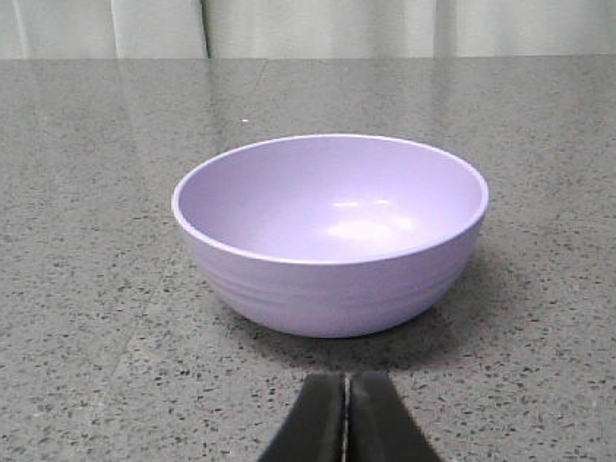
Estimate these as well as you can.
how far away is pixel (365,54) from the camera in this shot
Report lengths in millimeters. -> 768 millimeters
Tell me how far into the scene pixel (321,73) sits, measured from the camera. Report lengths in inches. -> 27.9 inches
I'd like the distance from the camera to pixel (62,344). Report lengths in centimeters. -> 32.1 centimeters
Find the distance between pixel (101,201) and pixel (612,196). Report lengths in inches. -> 12.3 inches
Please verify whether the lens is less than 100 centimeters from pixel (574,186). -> yes
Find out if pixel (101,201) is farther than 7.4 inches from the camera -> yes
